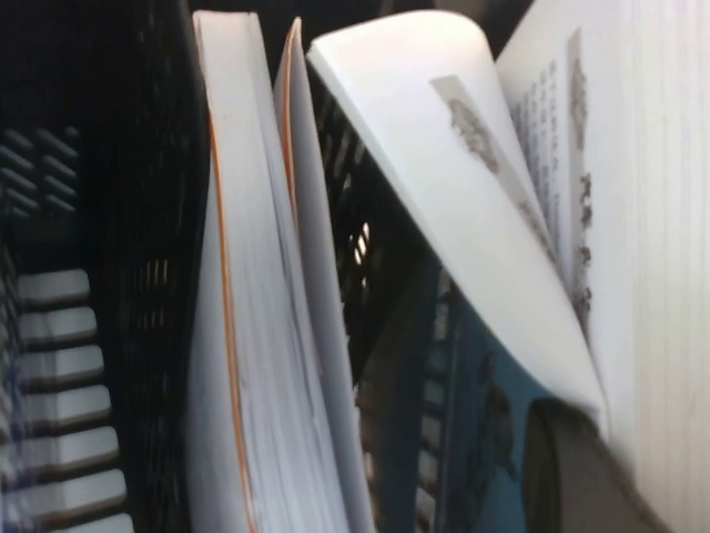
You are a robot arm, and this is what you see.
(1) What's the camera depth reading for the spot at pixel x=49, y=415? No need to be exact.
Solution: approx. 0.34 m
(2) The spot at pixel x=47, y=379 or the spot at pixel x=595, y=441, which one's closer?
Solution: the spot at pixel x=595, y=441
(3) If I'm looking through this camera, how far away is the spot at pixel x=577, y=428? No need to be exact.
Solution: approx. 0.10 m
